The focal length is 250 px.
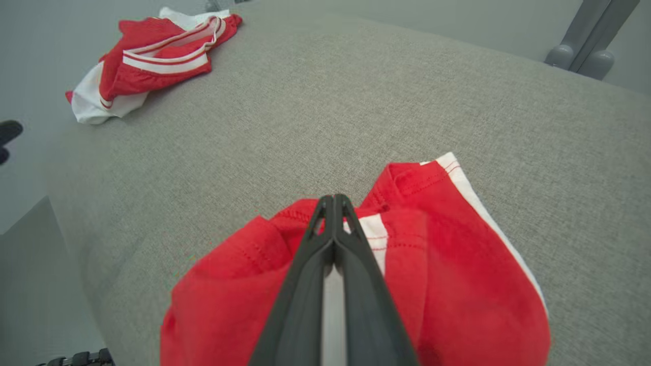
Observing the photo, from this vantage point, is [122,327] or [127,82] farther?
[127,82]

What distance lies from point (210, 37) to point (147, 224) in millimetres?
267

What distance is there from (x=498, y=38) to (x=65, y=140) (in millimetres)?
735

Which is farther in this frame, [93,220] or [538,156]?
[93,220]

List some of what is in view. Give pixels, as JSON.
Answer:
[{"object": "crumpled red garment", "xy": [447, 264]}]

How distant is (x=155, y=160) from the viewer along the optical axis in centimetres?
25.8

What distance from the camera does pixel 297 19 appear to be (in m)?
0.354

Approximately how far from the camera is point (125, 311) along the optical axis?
189 millimetres

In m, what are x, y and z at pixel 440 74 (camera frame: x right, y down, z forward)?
(0.110, -0.102, 0.236)

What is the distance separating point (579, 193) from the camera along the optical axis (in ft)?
0.522

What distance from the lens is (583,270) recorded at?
0.449 feet

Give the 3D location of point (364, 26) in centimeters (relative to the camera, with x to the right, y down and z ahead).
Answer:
(5.0, -19.4, 31.0)

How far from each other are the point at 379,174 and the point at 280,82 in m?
0.164

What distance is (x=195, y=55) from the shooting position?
0.306 meters

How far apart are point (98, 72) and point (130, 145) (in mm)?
99

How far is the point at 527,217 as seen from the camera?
0.157m

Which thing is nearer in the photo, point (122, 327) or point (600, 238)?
point (600, 238)

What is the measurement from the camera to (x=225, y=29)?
0.357 meters
